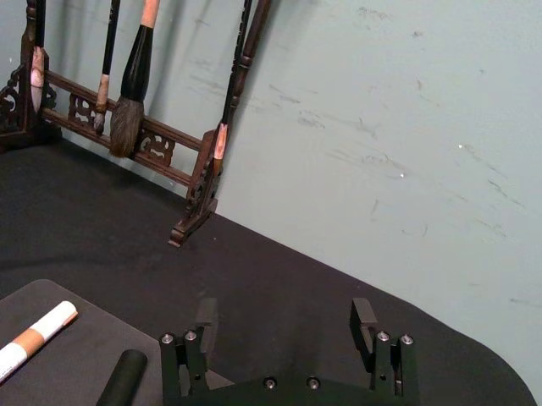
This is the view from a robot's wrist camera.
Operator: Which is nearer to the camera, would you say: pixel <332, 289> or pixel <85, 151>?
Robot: pixel <332, 289>
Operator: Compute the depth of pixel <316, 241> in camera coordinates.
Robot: 42.5 cm
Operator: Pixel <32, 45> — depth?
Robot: 36.3 cm
